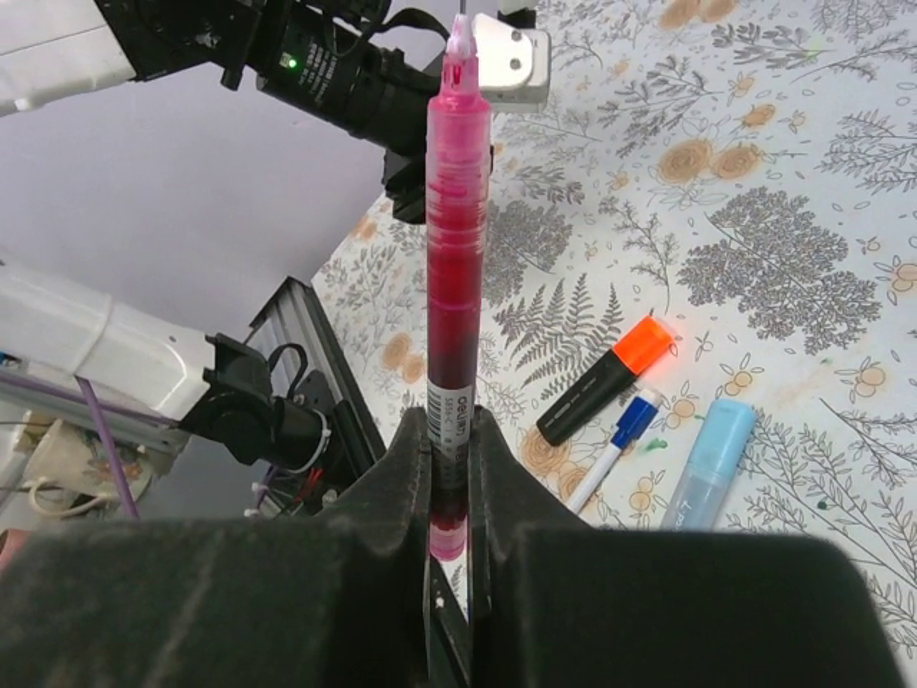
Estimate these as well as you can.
farther from lens, the light-blue marker or the bright orange cap: bright orange cap
physical length of the bright orange cap (m): 0.03
